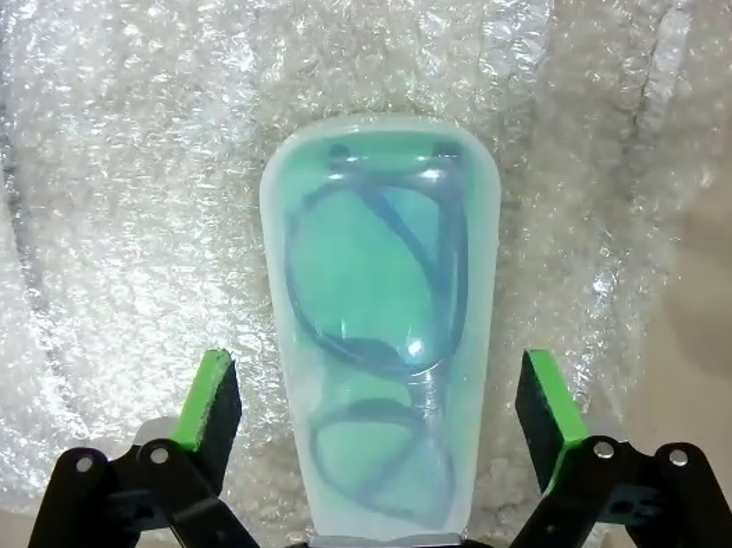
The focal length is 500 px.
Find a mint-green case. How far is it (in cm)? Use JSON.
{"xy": [379, 351], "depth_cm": 14.3}
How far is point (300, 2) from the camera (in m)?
0.13
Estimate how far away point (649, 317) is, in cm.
15.5
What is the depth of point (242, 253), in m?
0.15
